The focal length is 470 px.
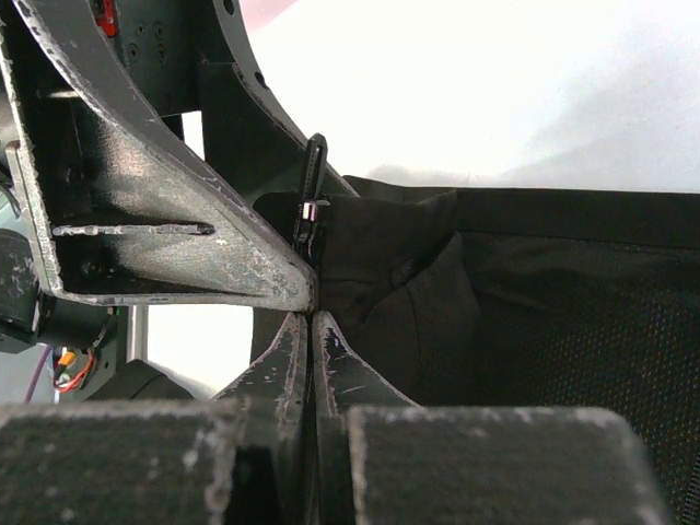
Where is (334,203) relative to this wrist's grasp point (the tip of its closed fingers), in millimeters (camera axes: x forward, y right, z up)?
(0, 8, 37)

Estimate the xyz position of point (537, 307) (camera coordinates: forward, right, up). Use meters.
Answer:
(0.247, 0.095, -0.023)

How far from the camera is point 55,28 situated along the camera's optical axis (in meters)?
0.110

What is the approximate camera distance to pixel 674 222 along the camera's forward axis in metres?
0.227

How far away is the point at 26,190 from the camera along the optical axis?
0.127m

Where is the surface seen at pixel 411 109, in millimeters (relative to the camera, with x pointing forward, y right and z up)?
(332, 42, 106)

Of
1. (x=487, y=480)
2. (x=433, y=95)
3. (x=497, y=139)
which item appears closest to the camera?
(x=487, y=480)

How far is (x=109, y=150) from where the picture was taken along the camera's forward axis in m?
0.131

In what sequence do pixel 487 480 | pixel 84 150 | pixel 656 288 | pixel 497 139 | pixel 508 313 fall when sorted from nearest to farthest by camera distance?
1. pixel 487 480
2. pixel 84 150
3. pixel 656 288
4. pixel 508 313
5. pixel 497 139

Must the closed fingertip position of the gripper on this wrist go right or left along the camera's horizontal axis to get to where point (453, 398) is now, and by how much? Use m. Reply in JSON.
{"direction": "right", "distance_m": 0.063}

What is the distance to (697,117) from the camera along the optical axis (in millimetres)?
237

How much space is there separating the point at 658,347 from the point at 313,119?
0.922 feet

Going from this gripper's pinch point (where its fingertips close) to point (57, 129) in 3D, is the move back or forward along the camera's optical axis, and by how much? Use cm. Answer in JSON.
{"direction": "back", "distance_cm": 2.1}

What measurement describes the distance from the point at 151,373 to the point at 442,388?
0.260m

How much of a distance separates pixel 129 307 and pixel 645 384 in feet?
1.318

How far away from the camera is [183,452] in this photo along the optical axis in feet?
0.103

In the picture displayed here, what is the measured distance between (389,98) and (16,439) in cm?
34.4

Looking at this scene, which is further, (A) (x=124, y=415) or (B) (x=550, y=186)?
(B) (x=550, y=186)

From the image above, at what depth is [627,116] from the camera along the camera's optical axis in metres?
0.254

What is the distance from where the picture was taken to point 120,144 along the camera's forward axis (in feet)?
0.424

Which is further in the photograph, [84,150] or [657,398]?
[657,398]

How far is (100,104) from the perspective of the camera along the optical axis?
0.115 metres

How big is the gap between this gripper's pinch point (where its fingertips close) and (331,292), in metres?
0.011

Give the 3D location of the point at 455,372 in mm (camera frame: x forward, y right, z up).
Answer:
(238, 52, -54)

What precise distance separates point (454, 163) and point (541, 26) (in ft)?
0.320

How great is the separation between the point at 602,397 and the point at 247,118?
0.651 feet
